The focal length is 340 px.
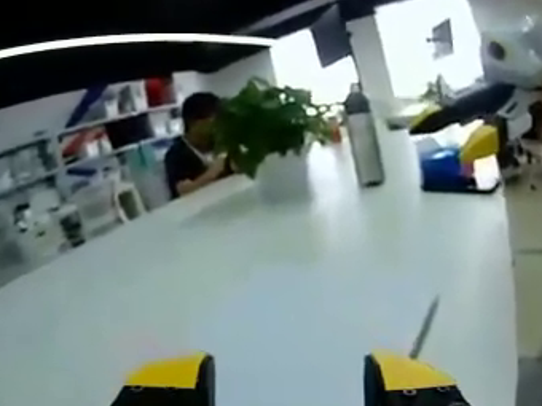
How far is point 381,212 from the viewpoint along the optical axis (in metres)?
0.617

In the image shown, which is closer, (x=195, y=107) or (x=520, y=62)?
(x=520, y=62)

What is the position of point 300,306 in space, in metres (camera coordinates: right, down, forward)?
(0.034, 0.119, 0.376)

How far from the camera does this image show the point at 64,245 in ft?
7.781

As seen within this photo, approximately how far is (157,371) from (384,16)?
578.4 centimetres

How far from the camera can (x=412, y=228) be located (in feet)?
1.660

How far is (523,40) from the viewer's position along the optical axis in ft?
0.826

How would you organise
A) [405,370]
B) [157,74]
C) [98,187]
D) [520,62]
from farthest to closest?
[157,74]
[98,187]
[520,62]
[405,370]

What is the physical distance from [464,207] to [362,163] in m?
0.332

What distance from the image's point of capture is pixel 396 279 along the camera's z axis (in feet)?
1.229

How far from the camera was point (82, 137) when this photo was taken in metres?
4.742

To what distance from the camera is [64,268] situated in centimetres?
82.4

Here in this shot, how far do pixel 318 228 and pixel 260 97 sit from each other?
1.333ft

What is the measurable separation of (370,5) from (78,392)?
5858 mm

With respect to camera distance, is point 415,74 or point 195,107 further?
point 415,74

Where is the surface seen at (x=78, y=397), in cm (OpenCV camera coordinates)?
(-21.3, 20.8, 27.9)

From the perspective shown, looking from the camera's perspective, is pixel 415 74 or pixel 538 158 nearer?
pixel 538 158

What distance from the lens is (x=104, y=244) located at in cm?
97.6

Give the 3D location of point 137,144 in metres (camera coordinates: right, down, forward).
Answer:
(-1.778, -0.796, 4.225)

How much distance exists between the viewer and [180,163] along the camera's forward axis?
1.809 meters

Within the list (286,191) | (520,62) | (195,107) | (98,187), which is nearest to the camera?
(520,62)

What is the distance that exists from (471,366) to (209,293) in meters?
0.357

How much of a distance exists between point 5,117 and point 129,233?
462.9 centimetres
